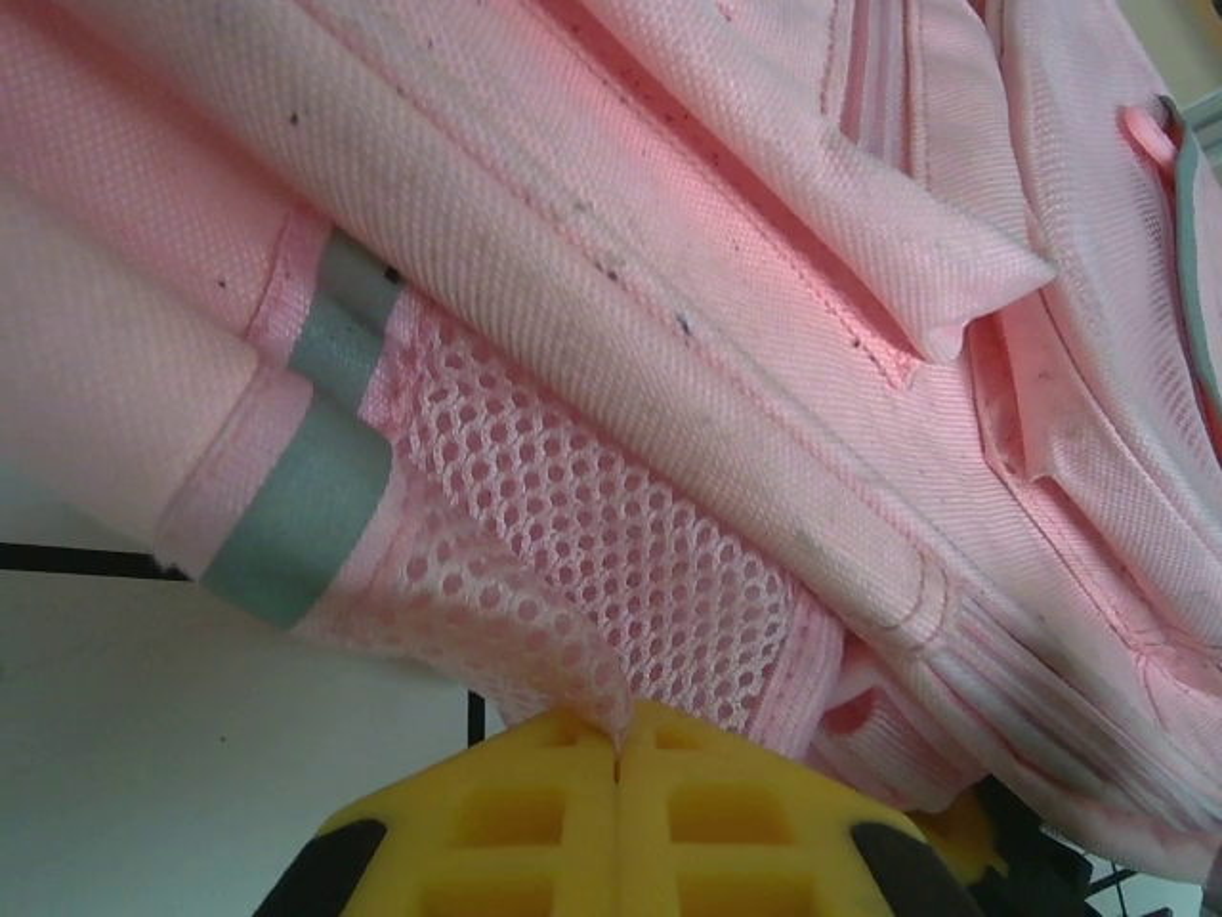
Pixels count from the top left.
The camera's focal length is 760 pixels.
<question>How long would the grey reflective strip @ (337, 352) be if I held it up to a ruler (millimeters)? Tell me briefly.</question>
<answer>The real-world length of the grey reflective strip @ (337, 352) comes to approximately 14 millimeters.</answer>
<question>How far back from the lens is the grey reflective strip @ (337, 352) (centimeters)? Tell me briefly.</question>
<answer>The grey reflective strip @ (337, 352) is at a depth of 7.3 centimeters.</answer>
